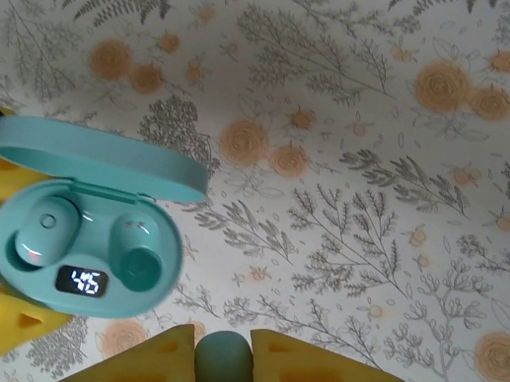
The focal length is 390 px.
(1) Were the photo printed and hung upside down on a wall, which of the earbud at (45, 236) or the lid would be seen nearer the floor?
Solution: the lid
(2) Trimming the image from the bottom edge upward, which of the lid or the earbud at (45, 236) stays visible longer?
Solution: the lid
